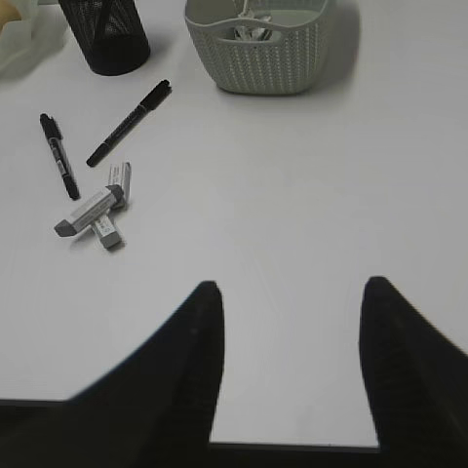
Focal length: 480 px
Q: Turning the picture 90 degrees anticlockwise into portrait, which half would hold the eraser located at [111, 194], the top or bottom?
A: bottom
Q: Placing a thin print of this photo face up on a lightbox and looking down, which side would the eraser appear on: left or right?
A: left
